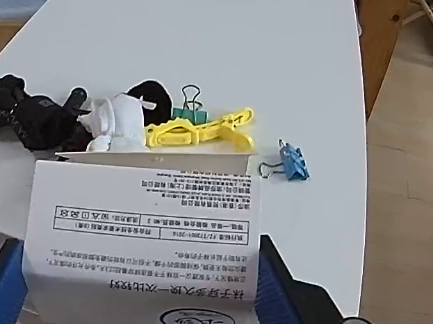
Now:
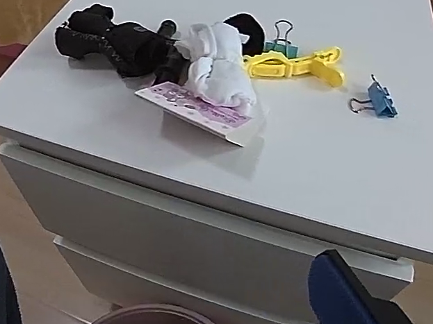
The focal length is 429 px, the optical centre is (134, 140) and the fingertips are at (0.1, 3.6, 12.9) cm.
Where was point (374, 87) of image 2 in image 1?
[284, 150]
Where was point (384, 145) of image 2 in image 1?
[297, 207]
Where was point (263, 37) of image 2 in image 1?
[169, 103]
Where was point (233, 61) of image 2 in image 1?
[131, 137]
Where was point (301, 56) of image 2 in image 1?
[208, 122]
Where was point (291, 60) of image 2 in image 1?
[198, 126]
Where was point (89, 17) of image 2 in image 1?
out of view
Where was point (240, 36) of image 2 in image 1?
[144, 106]
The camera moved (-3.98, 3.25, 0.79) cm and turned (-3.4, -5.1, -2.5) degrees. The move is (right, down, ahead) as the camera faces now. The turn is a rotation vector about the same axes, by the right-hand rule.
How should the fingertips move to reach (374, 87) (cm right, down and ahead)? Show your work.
In image 1: (284, 150)
Lens distortion: too large to triangulate
Depth: about 26.7 cm
Right of the camera: about 16.9 cm
Down from the camera: about -3.7 cm
From the fingertips = (right, down, depth) - fingertips = (16.9, -3.7, 26.7) - (0.1, 3.6, 12.9) = (16.8, -7.3, 13.8) cm
Between the fingers? no
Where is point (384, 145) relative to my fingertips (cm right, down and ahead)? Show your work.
In image 1: (297, 207)
Lens distortion: too large to triangulate
Depth: about 24.8 cm
Right of the camera: about 16.5 cm
Down from the camera: about 0.3 cm
From the fingertips = (right, down, depth) - fingertips = (16.5, 0.3, 24.8) - (0.1, 3.6, 12.9) = (16.4, -3.3, 11.9) cm
Between the fingers? no
